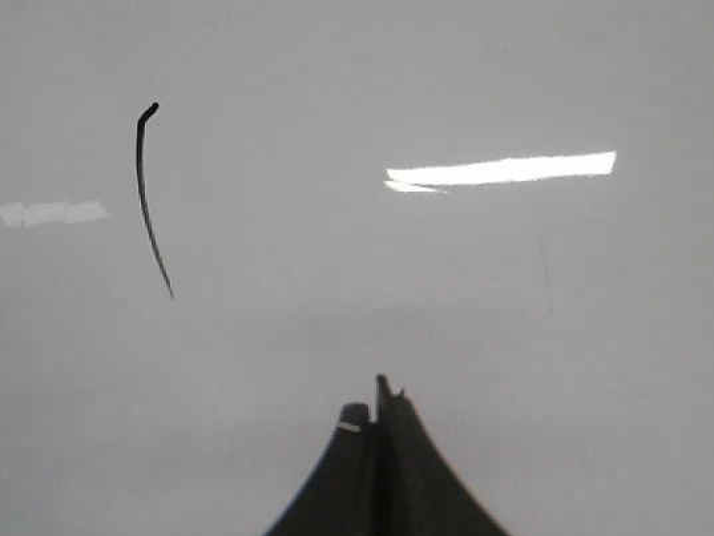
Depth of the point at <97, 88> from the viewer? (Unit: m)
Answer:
0.374 metres
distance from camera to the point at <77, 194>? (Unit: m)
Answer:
0.378 metres
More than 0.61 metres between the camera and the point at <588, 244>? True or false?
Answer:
false
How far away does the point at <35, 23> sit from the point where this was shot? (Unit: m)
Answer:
0.378 metres
